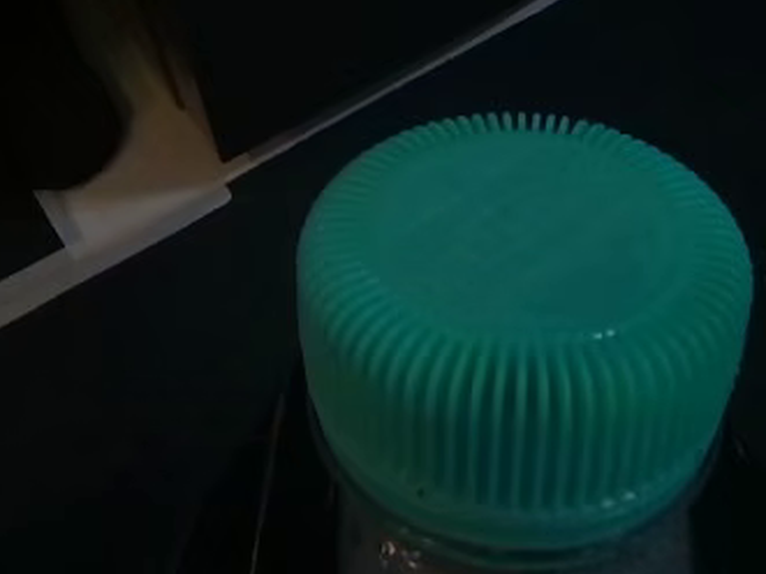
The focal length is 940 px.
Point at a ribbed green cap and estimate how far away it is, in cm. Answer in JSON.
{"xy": [519, 336], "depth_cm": 6.1}
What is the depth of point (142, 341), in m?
0.55
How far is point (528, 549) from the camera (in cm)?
6.3
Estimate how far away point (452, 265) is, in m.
0.07
